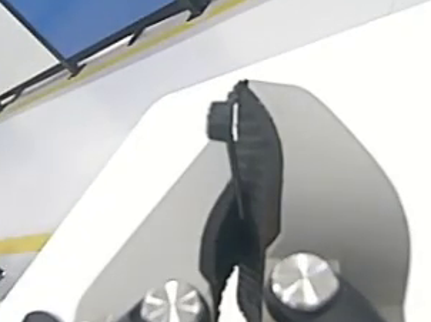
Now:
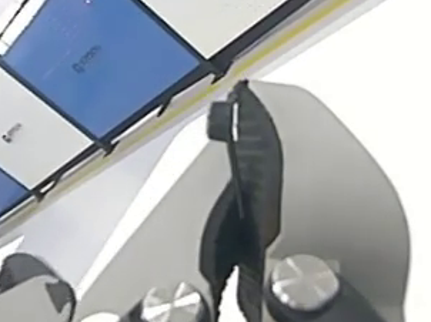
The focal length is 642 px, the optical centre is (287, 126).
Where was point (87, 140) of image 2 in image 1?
[53, 59]
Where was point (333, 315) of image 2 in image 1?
on the gripper
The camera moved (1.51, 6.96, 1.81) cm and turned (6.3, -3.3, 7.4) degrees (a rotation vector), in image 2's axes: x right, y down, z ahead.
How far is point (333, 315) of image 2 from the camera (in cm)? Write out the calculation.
Match in image 1: it moves with the camera, so can't triangulate
Depth by eye ≈ 8.2 cm
